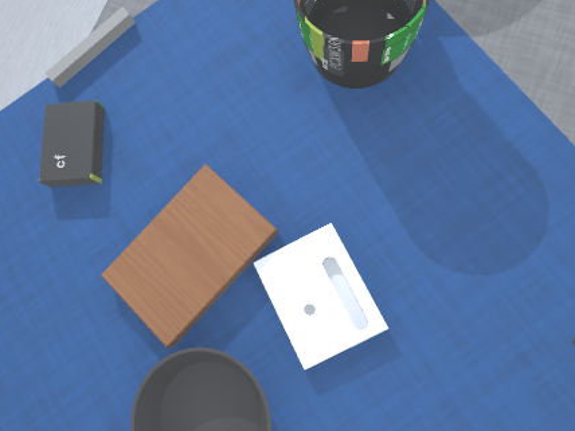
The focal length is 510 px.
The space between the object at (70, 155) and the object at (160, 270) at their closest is 2.1 in.
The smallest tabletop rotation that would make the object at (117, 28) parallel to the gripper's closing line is 41 deg.
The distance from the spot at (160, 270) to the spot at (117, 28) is 7.4 in.
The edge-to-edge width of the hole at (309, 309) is 0.3 in.
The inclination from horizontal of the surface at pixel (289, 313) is 0 deg.
